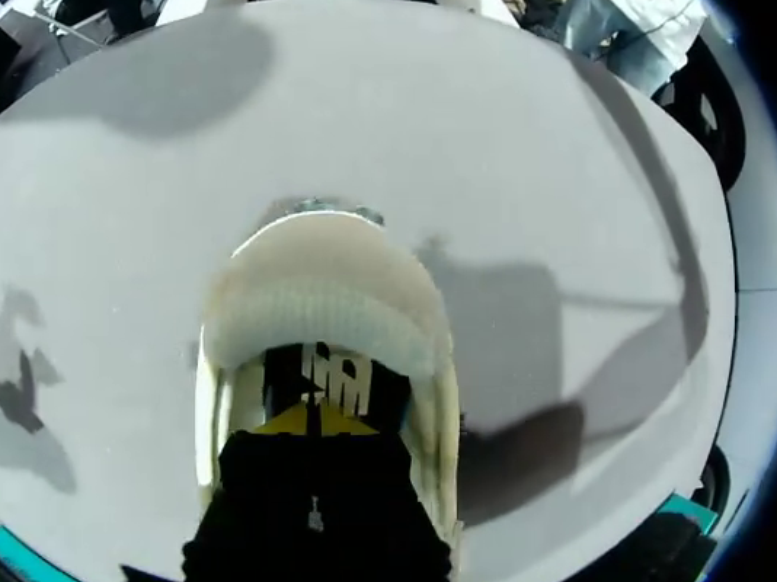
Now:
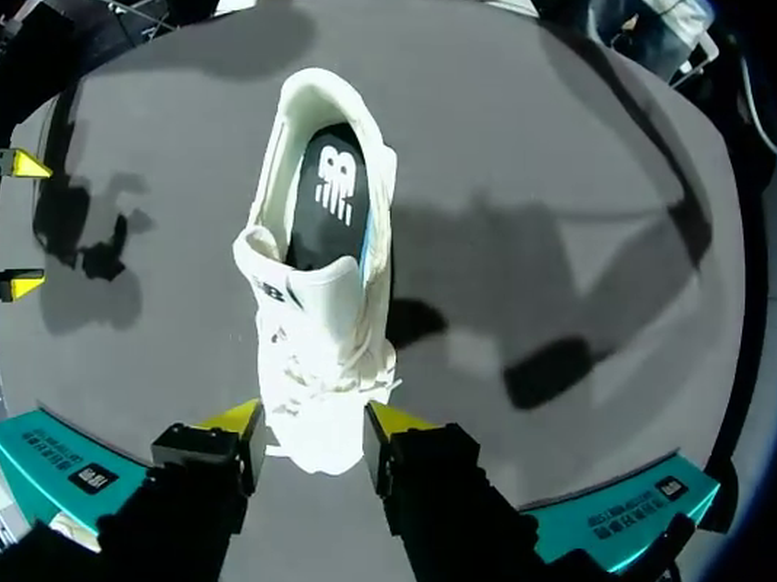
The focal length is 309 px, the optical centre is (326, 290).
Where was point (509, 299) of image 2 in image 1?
[545, 455]
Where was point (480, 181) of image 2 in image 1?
[531, 316]
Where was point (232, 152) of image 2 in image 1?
[144, 279]
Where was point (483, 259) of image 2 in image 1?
[524, 423]
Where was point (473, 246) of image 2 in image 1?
[515, 411]
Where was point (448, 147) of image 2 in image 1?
[493, 267]
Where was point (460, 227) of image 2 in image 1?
[502, 391]
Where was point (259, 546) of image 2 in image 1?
out of view
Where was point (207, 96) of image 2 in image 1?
[106, 171]
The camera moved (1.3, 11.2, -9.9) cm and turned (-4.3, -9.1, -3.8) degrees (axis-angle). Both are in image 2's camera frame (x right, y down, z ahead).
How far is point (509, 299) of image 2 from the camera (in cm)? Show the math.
Match in image 1: (545, 455)
Lens distortion: too large to triangulate
Depth ≈ 23.8 cm
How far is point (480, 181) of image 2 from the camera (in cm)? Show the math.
Match in image 1: (531, 316)
Lens distortion: too large to triangulate
Depth ≈ 23.9 cm
